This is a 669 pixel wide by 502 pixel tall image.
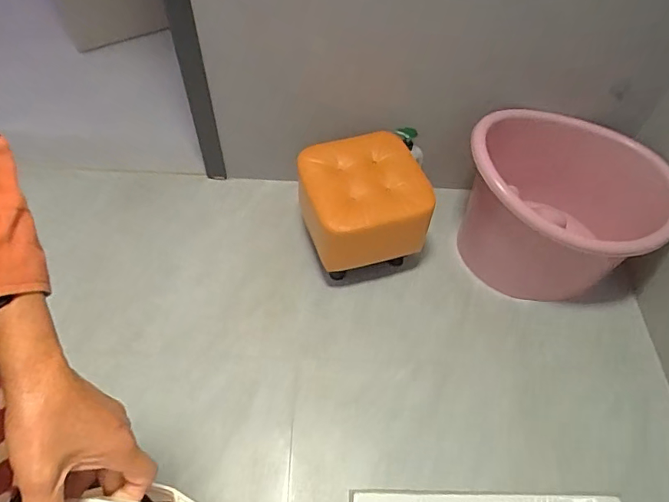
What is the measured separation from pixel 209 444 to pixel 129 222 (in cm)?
73.8

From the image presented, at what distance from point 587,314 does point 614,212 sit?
304 millimetres

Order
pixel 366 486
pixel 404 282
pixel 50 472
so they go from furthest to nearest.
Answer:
pixel 404 282 → pixel 366 486 → pixel 50 472

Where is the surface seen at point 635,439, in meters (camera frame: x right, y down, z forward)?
(0.757, 0.473, 1.202)

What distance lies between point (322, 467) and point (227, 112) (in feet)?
4.00

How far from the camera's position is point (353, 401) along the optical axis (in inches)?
46.74

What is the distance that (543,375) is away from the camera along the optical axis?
130.5 cm

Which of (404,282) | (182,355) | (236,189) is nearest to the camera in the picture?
(182,355)

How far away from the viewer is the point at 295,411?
116.3 centimetres

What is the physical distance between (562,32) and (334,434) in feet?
3.81

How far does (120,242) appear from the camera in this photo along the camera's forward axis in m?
1.42

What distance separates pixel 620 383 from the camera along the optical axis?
1.28 meters

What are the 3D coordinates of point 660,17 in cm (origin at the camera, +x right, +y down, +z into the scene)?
(79.8, -57.1, 117.0)

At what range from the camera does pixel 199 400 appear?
1.17 metres

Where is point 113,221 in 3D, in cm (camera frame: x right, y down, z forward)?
(-68.1, -9.1, 147.7)

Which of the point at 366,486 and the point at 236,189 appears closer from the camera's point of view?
the point at 366,486

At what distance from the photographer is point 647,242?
1.11 meters

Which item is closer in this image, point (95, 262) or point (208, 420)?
point (208, 420)

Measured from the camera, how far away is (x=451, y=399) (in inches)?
48.19

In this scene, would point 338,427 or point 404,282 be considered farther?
point 404,282

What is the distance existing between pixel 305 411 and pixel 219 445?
21.4 centimetres

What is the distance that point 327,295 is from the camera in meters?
1.33

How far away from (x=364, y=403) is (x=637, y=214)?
930 mm
